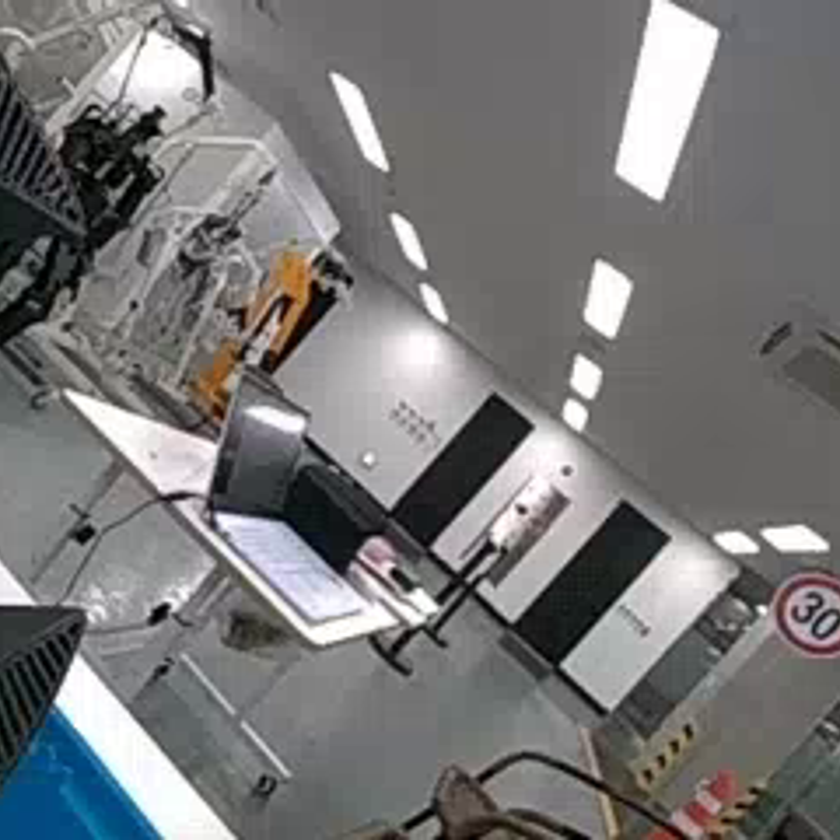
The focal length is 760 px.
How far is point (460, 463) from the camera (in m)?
8.424
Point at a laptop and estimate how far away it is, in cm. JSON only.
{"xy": [260, 453], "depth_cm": 133.9}
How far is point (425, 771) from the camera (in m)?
3.341
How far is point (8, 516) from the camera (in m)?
2.440
